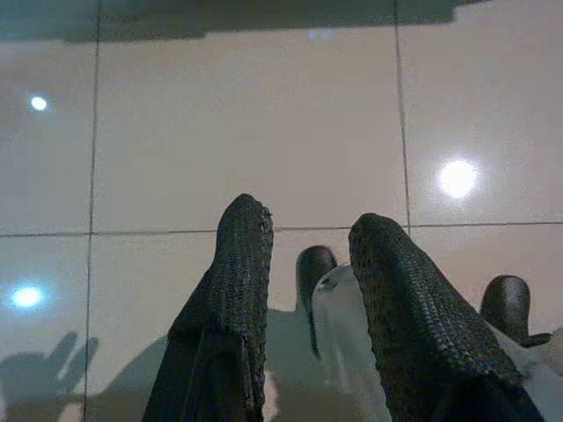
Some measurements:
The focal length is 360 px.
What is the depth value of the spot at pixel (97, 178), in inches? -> Somewhere near 25.3 in.
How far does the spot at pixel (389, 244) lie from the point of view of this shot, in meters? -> I'd say 0.080 m.
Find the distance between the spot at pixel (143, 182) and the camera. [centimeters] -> It's 63.5 cm away.
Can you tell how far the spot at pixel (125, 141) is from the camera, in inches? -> It's roughly 25.4 in from the lens.
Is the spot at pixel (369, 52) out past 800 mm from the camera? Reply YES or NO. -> NO
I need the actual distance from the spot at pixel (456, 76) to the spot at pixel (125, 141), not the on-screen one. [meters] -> Roughly 0.606 m in a straight line.
